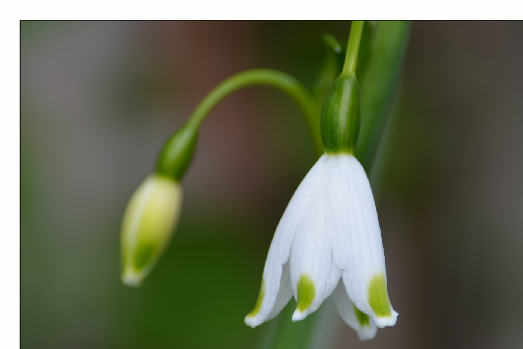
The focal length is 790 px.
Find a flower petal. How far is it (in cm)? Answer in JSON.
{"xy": [357, 239], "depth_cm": 7.2}
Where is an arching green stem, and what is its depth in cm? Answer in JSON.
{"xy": [238, 81], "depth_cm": 8.6}
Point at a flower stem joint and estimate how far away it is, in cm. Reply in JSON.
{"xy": [341, 116], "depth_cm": 7.2}
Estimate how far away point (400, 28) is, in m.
0.084
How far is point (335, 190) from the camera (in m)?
0.073
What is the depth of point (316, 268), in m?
0.071
